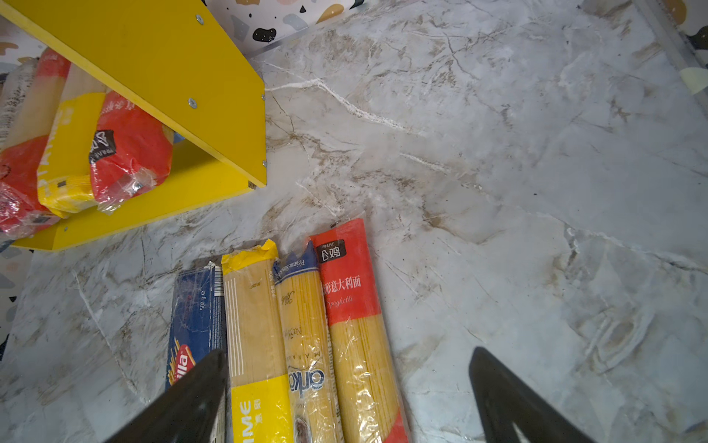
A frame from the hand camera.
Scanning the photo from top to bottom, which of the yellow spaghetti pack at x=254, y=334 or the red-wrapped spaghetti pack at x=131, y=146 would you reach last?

the yellow spaghetti pack

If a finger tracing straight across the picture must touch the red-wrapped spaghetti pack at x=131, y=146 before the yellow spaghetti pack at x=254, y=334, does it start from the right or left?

left

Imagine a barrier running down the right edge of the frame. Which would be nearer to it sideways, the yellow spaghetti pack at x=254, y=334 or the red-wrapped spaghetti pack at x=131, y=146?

the yellow spaghetti pack

